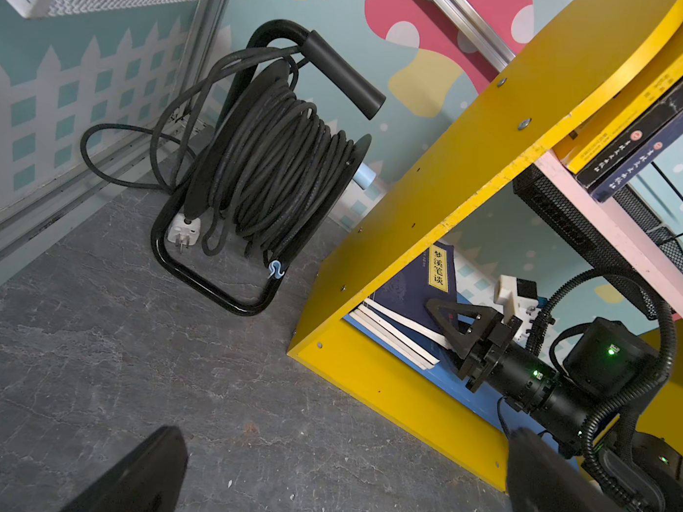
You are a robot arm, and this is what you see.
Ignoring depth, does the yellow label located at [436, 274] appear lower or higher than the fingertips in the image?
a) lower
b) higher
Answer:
b
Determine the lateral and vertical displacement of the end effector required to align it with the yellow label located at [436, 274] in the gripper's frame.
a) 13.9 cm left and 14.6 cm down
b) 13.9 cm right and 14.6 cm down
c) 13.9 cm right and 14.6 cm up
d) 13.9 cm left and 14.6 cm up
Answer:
b
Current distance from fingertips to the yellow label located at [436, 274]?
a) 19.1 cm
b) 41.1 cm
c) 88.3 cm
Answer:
b
